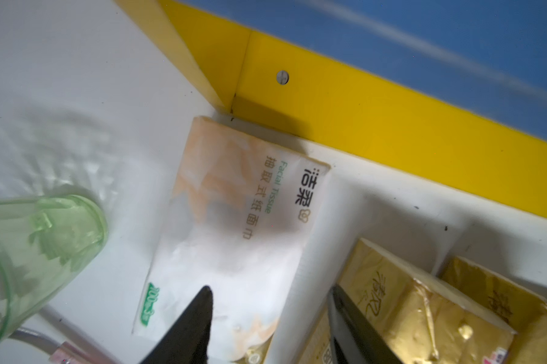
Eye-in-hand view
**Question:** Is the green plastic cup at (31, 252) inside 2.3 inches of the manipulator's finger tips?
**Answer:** no

